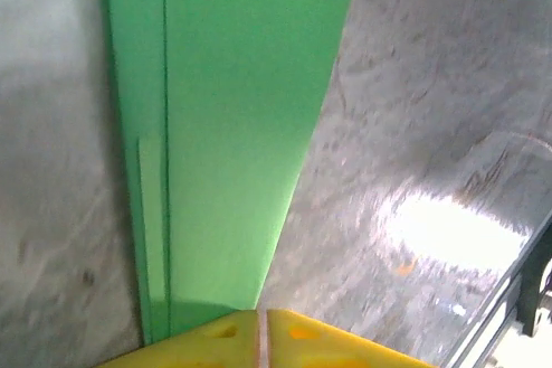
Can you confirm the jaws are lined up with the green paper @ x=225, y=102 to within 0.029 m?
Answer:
No.
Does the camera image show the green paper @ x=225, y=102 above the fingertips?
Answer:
Yes.
